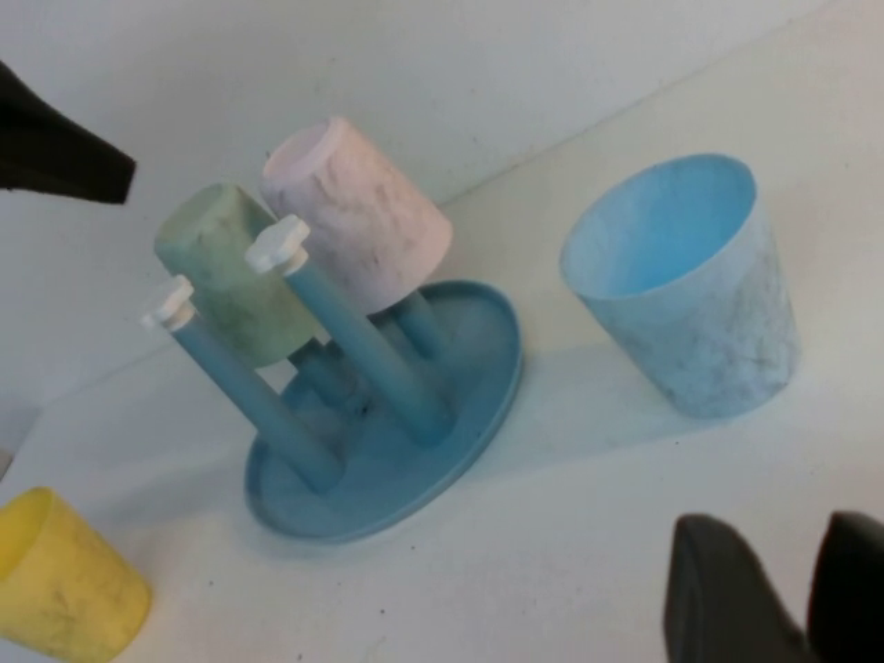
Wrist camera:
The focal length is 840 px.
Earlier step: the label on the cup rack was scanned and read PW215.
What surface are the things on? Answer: They are on a plain, whitish surface.
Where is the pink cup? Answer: Upside down on a peg of the blue rack, next to the green cup
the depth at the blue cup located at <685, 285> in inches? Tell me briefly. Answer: 11.9 inches or so.
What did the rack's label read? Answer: The rack's label read PW215.
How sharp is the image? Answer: Somewhat soft and hazy
